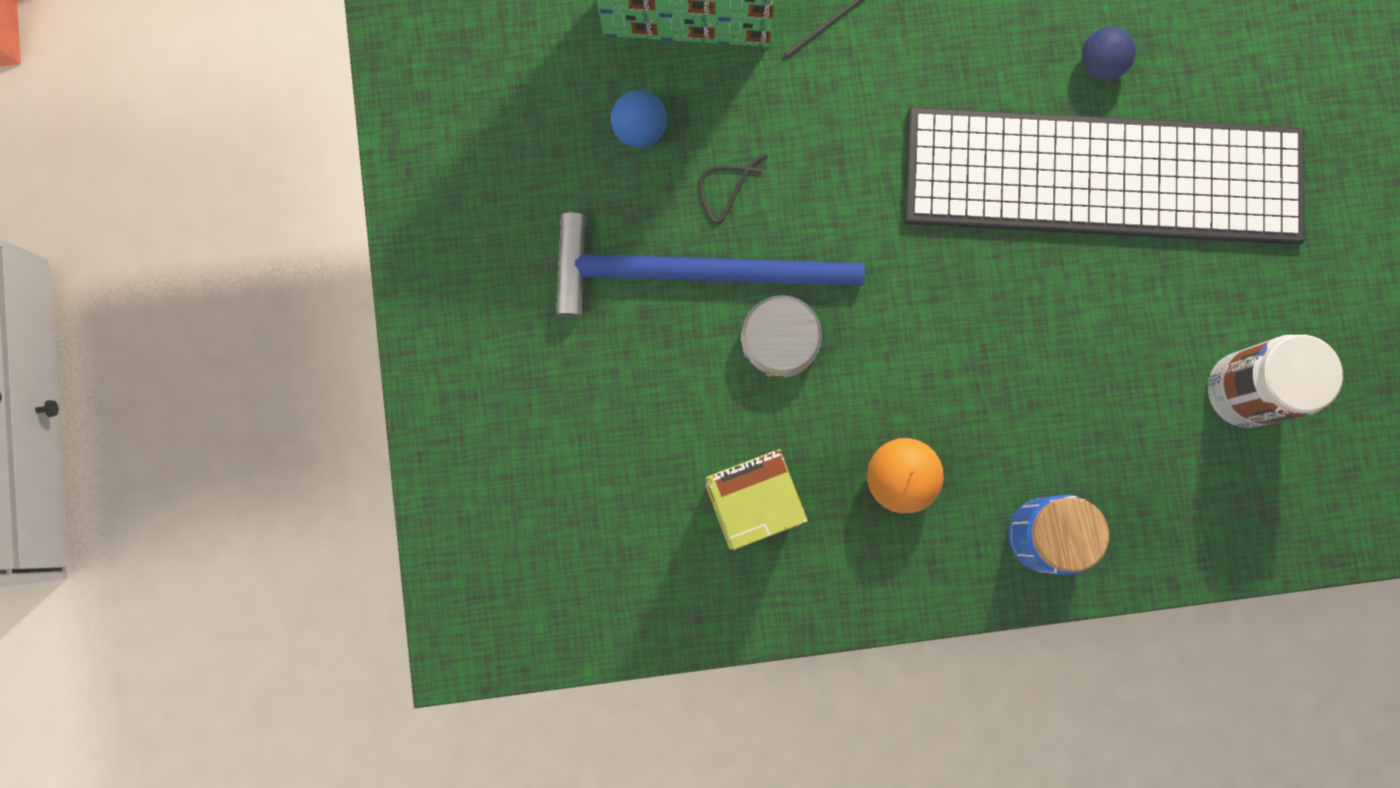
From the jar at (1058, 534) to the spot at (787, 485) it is 0.29 m.
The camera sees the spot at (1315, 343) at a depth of 1.18 m.
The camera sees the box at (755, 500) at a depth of 1.09 m.
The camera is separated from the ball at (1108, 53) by 1.30 m.
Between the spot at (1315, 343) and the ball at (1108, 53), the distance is 0.37 m.
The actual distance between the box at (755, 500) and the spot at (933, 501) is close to 0.28 m.
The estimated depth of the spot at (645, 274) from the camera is 1.30 m.
